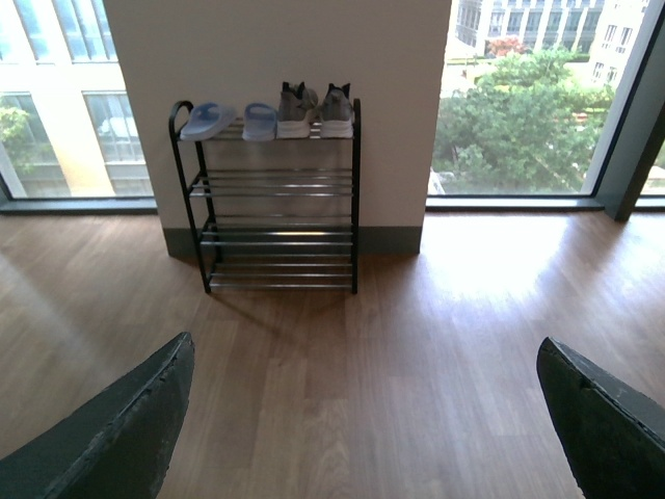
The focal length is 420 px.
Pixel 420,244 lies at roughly 1.52 m from the camera.
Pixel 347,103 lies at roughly 1.21 m from the camera.
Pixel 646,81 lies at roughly 1.58 m from the camera.
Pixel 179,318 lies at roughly 1.21 m from the camera.
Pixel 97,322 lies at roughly 1.20 m from the camera.
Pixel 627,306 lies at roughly 1.26 m from the camera.
